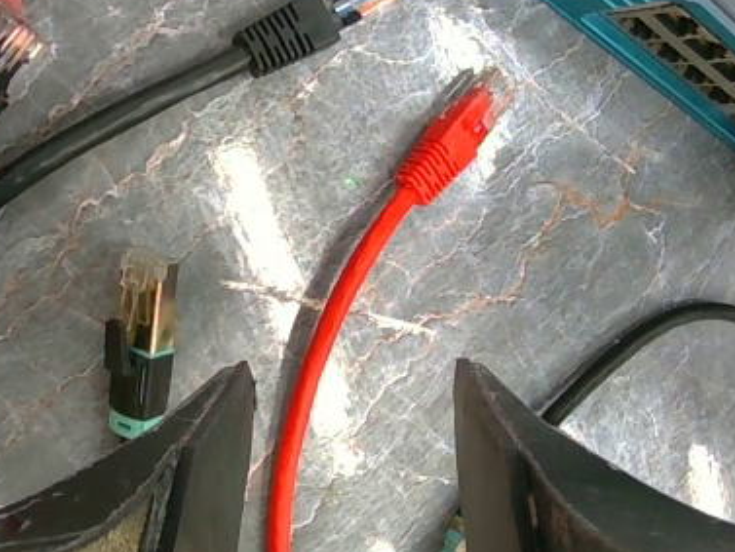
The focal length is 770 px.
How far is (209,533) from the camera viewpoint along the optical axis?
107 millimetres

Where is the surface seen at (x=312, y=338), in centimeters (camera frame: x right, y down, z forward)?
(-1.4, 1.6, 20.0)

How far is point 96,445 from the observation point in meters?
0.18

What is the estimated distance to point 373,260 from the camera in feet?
0.66

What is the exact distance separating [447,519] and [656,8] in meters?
0.16

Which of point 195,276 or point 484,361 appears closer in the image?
point 195,276

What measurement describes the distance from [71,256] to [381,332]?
0.281ft

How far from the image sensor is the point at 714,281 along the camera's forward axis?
283 millimetres

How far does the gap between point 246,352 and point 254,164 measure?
0.156 feet

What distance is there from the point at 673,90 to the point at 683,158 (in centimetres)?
2.5

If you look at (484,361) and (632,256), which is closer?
(484,361)

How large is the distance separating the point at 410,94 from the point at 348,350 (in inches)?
2.81

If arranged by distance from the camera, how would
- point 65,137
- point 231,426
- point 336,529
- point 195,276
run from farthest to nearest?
point 336,529, point 195,276, point 65,137, point 231,426

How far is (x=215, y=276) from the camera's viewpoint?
0.19m

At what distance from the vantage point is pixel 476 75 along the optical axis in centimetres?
21.6

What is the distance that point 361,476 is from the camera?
0.722 feet

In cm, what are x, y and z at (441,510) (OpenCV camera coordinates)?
(2.3, 7.3, 23.7)

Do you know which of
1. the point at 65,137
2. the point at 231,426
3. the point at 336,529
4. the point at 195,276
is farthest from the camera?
the point at 336,529

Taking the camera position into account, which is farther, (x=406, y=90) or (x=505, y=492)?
(x=406, y=90)

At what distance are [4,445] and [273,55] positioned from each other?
10.8cm

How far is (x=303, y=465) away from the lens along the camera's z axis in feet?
0.69

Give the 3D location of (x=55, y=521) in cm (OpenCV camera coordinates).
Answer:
(-3.1, 2.4, 7.5)

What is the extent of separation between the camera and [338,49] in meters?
0.19
